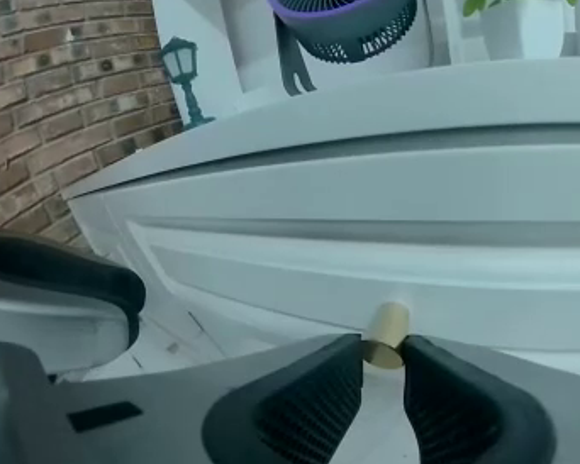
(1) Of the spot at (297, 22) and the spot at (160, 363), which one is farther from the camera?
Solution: the spot at (160, 363)
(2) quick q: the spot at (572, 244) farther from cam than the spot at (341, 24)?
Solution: no
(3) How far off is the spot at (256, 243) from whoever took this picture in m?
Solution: around 0.151 m
